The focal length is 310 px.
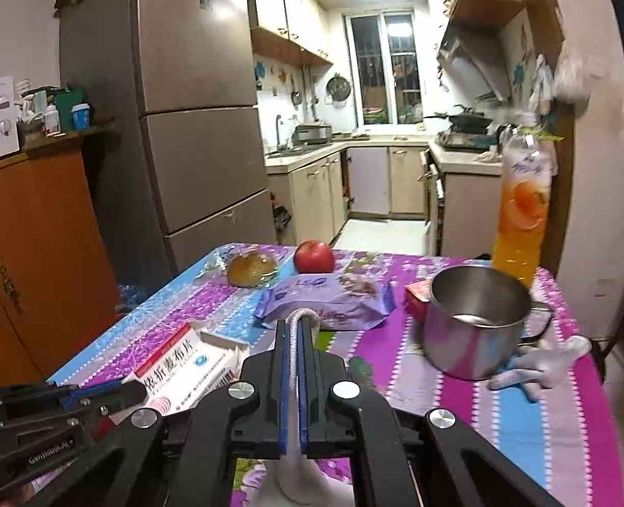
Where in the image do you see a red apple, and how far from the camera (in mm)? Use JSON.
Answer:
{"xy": [314, 256], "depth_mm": 555}

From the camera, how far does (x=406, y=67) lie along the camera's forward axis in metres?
2.881

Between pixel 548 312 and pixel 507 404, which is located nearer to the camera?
pixel 507 404

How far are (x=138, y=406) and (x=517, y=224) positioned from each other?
0.501 m

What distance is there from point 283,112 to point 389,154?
1.089 m

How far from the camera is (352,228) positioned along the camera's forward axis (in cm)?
288.5

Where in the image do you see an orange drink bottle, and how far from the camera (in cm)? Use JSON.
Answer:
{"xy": [523, 207], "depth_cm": 37.5}

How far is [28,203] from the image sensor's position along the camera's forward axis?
0.574 meters

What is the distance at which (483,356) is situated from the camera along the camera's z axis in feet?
0.998

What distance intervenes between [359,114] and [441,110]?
3.004 ft

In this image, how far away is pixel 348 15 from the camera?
8.864 ft

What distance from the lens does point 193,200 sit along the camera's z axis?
0.899 metres

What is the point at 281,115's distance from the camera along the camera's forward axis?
8.885 feet

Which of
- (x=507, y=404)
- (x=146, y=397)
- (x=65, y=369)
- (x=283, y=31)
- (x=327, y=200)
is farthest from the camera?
(x=327, y=200)

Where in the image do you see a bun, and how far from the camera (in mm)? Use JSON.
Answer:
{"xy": [251, 269], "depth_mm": 582}

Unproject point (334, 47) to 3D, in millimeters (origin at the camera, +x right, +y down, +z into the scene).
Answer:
(281, -2235, 2865)

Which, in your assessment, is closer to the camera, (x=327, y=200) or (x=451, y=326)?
(x=451, y=326)

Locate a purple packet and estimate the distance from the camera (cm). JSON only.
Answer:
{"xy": [329, 301], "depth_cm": 43.0}

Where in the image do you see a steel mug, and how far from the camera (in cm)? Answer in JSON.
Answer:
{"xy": [472, 324], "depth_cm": 29.5}

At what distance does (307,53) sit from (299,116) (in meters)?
0.782

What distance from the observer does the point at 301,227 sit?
1897mm

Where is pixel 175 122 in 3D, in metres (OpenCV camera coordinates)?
(-0.388, -0.377, 0.782)
